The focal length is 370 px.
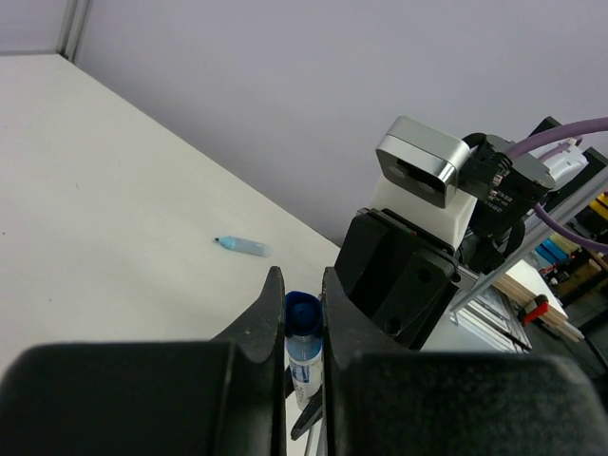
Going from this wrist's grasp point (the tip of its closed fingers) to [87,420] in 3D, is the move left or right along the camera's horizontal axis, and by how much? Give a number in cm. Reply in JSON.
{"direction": "left", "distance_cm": 1.7}

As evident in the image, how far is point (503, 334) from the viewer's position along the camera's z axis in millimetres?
953

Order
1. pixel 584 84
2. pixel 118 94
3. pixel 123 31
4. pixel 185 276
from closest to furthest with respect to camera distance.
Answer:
pixel 185 276 → pixel 584 84 → pixel 123 31 → pixel 118 94

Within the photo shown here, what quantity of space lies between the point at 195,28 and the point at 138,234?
1.477 feet

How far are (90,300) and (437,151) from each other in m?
0.39

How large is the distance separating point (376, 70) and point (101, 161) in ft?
1.65

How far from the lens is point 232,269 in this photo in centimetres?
56.2

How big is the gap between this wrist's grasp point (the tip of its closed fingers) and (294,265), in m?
0.51

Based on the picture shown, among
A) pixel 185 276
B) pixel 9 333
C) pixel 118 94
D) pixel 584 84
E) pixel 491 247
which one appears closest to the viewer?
pixel 491 247

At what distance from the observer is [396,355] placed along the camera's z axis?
36mm

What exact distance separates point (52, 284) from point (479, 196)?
41.5 cm

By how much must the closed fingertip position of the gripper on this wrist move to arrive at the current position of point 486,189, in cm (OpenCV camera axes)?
(8.8, -3.8, 3.2)

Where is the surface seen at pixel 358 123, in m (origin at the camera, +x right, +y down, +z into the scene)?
(0.098, -0.212, 0.741)

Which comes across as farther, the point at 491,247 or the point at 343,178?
the point at 343,178

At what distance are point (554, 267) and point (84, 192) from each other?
4634mm

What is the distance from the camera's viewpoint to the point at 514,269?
115.6cm

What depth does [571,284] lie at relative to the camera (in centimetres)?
400.4

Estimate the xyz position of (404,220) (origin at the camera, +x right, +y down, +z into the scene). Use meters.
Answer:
(0.057, -0.005, 0.222)

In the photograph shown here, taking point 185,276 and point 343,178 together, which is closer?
point 185,276

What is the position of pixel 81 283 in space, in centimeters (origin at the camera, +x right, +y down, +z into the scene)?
(-25.1, 6.0, 40.6)

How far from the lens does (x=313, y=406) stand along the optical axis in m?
0.20

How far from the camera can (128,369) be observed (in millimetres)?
33

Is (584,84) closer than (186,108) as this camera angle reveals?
Yes

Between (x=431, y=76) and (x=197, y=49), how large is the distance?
0.46 meters

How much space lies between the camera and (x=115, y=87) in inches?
31.41

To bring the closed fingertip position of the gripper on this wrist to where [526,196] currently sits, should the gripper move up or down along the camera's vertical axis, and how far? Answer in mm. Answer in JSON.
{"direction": "up", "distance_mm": 40}

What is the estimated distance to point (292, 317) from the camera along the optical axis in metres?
0.13
